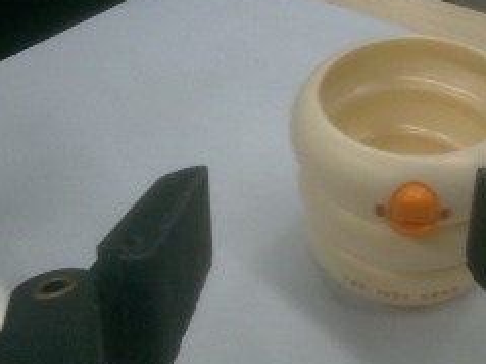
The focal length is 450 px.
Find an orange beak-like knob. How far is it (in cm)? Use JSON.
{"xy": [415, 211], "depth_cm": 15.6}
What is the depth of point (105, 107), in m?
0.36
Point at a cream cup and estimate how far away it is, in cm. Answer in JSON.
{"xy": [415, 111], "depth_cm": 23.2}
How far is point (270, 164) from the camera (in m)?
0.30
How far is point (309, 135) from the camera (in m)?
0.18
